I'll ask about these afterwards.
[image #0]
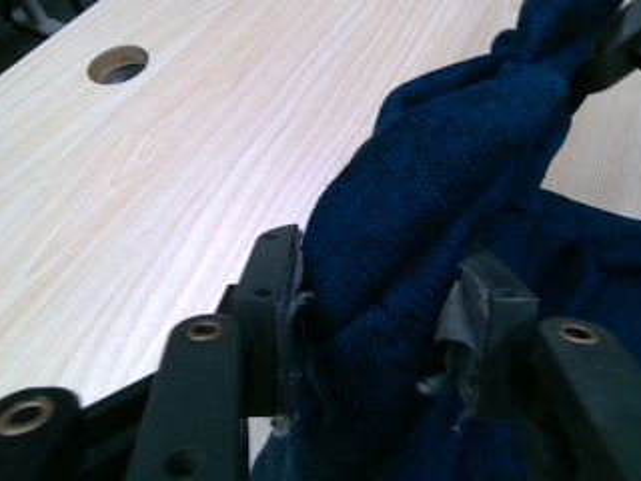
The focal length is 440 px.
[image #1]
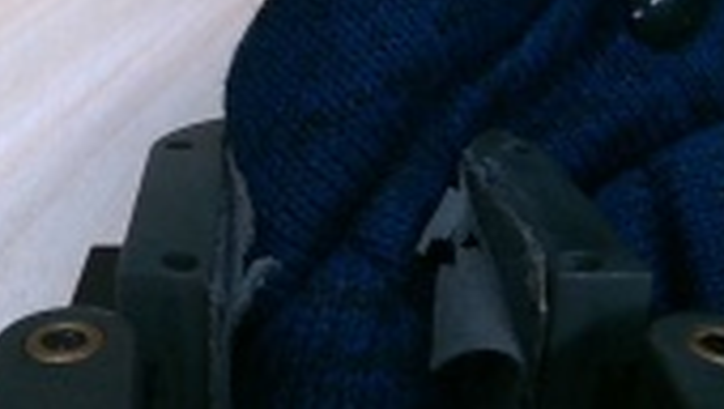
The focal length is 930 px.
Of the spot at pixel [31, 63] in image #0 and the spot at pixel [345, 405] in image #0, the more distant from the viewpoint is the spot at pixel [31, 63] in image #0.
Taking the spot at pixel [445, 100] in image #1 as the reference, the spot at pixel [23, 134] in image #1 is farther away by 74 mm.
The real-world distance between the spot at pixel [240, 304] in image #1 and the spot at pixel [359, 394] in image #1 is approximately 13 mm.
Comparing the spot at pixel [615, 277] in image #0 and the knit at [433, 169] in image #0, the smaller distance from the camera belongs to the knit at [433, 169] in image #0.
